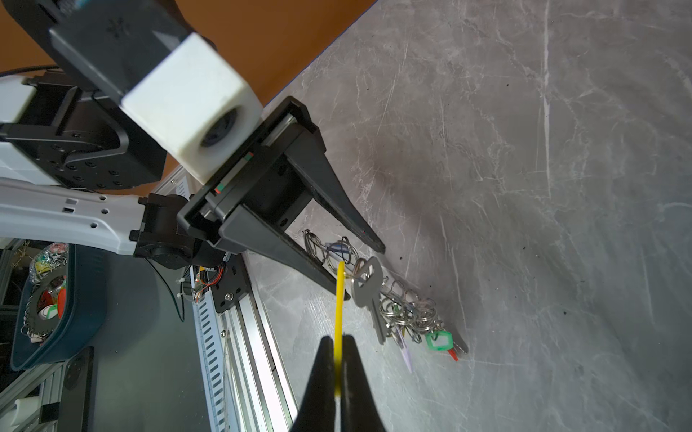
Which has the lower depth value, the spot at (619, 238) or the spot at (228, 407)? The spot at (619, 238)
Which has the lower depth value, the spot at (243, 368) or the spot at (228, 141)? The spot at (228, 141)
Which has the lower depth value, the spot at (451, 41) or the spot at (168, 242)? The spot at (168, 242)
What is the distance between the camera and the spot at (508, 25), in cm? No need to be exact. Roughly 37 centimetres
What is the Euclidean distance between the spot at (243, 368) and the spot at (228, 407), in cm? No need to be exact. Roughly 5 centimetres
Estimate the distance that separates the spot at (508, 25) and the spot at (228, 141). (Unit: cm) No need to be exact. Roughly 47 centimetres
